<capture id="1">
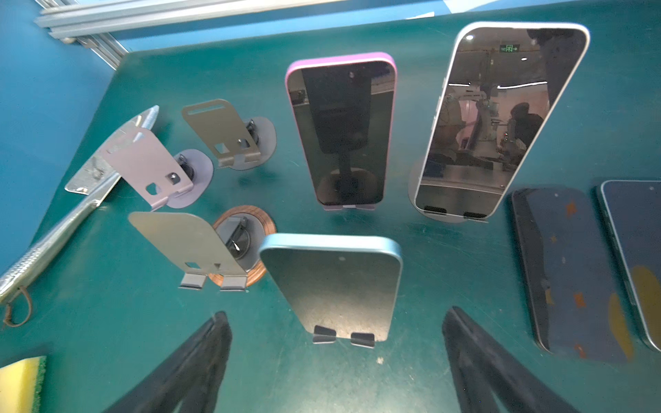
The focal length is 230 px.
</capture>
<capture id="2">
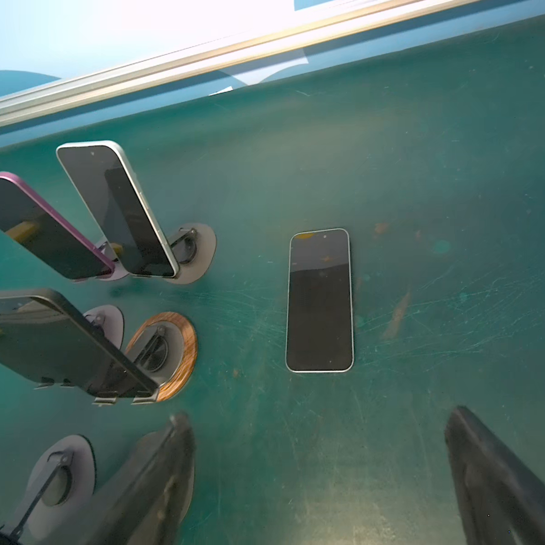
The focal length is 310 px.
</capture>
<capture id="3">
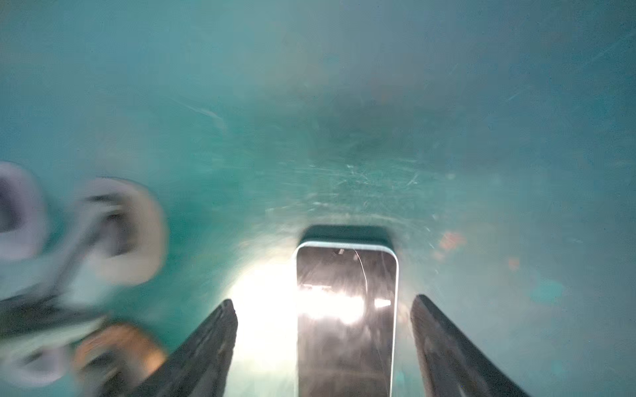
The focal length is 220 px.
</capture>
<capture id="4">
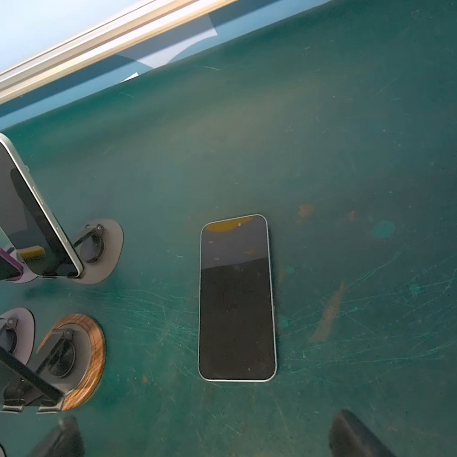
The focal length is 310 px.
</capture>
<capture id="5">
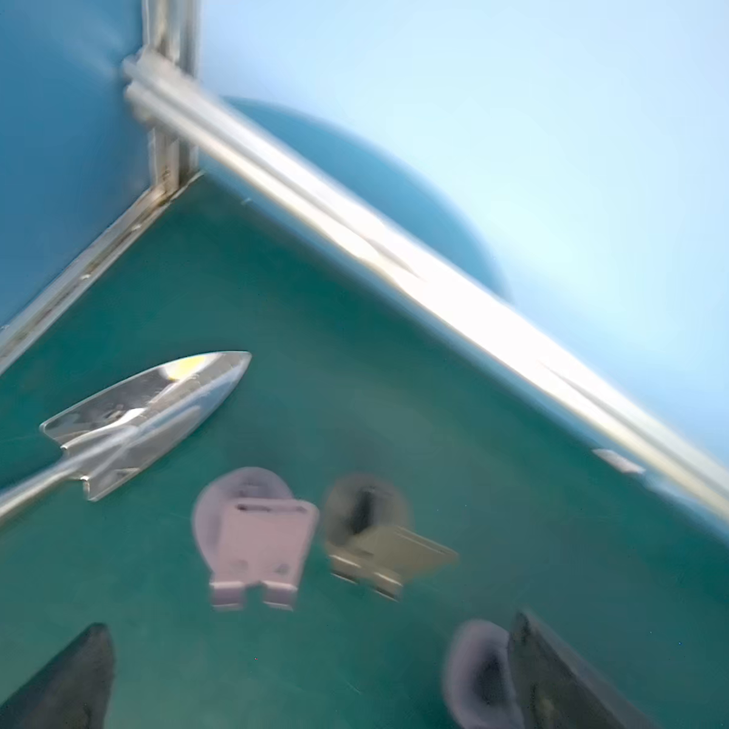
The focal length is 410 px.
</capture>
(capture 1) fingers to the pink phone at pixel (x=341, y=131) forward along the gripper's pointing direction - 12 centimetres
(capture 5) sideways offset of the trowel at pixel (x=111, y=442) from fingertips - left 14 centimetres
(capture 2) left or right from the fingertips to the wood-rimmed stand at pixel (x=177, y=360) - left
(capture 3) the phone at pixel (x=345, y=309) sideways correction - right 2 centimetres
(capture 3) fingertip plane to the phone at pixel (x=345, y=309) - 4 centimetres
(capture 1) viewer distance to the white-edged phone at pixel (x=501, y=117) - 17 centimetres
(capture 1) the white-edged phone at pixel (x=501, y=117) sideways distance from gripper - right 12 centimetres
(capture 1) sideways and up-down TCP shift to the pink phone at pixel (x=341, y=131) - right 1 centimetre; up 4 centimetres
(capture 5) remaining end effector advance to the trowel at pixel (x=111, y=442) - 20 centimetres
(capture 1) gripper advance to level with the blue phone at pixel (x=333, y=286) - 3 centimetres
